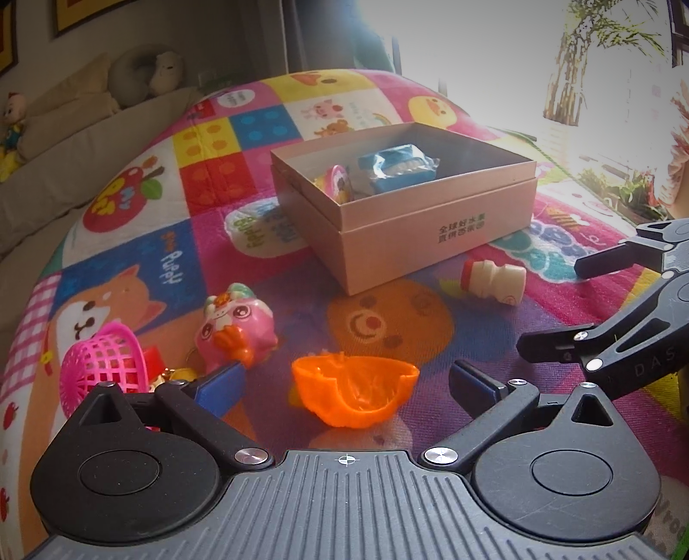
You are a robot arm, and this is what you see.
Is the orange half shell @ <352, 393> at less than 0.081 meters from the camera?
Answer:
nope
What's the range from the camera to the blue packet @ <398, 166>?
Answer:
0.283 meters, roughly.
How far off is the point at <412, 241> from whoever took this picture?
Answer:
Depth: 0.219 meters.
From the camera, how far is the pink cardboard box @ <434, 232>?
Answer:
Estimated at 0.223 meters.
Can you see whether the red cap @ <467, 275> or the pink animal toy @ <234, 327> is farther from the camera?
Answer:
The red cap is more distant.
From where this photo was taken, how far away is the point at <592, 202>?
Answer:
0.344 meters or so.
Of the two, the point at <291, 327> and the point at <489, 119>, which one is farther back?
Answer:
The point at <489, 119> is the farther one.
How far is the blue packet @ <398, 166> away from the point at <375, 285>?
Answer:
Roughly 0.127 meters in a straight line.
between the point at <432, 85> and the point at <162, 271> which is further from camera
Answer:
The point at <432, 85> is further.
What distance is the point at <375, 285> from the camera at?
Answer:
About 0.228 meters.
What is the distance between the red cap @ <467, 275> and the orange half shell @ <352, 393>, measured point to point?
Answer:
I get 0.116 meters.
